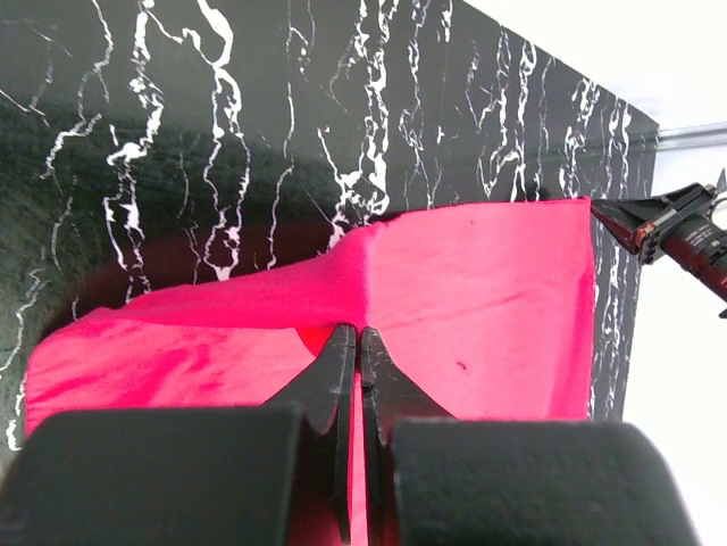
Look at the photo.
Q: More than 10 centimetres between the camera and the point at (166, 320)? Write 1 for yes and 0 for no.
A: 1
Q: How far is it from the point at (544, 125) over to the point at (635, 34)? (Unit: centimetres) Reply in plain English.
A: Around 12.1 centimetres.
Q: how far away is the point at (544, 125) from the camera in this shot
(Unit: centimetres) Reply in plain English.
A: Close to 52.4 centimetres.
